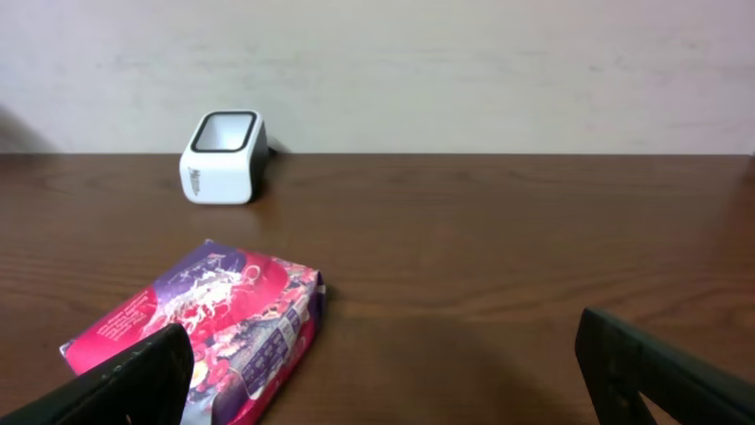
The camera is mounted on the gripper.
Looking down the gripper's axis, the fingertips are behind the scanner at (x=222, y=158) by 14 in.
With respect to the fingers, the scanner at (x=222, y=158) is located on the left.
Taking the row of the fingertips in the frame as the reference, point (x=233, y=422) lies below it.
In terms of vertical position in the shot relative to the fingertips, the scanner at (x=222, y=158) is further up.
